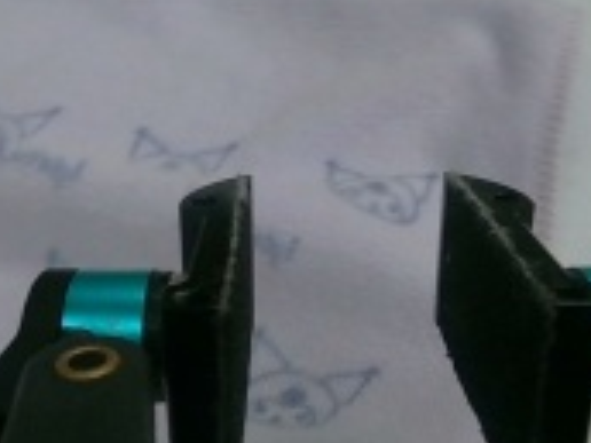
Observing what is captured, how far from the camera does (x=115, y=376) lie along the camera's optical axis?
0.067 metres

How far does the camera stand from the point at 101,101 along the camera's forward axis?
0.212 metres

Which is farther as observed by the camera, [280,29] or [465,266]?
[280,29]

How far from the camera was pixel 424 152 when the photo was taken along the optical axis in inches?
7.88

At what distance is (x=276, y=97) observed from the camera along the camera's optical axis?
0.212 metres

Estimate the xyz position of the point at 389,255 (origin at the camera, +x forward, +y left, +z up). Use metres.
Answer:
(0.182, -0.023, -0.008)

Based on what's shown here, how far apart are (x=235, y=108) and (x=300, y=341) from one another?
7.4 centimetres

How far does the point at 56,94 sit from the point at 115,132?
2.5 cm

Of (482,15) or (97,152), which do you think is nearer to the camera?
(97,152)

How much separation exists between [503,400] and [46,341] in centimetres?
5.0

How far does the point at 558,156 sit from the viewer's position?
199mm

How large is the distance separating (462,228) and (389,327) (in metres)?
0.076

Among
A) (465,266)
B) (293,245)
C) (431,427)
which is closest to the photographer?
(465,266)

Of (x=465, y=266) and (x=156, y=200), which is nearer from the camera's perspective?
(x=465, y=266)

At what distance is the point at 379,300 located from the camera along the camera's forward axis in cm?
17.5

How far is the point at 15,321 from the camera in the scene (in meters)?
0.172

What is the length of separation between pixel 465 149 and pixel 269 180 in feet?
0.174

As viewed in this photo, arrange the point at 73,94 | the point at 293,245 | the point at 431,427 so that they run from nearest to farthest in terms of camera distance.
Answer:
the point at 431,427 < the point at 293,245 < the point at 73,94

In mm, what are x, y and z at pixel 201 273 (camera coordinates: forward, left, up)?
(81, 10, -6)

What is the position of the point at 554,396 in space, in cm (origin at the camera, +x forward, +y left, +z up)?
(7.6, -2.6, -1.8)

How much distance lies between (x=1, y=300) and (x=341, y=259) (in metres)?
0.082

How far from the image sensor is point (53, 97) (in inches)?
8.40

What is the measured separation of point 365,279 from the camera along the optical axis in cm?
17.8
